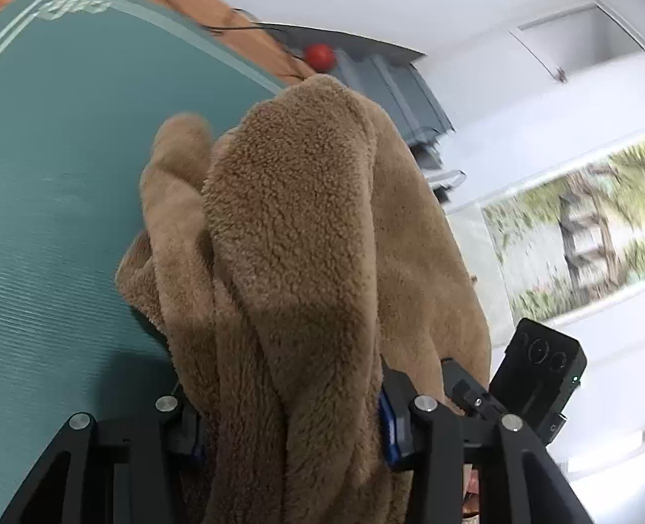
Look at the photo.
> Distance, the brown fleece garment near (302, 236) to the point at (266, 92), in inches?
Looks like 11.7in.
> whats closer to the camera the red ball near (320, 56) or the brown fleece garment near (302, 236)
The brown fleece garment, it seems.
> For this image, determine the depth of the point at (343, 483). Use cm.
Roughly 6.6cm from the viewpoint.
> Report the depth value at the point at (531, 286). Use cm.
It's roughly 119.5cm from the lens.
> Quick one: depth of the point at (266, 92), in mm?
It's 302mm away.
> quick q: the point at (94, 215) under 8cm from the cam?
no
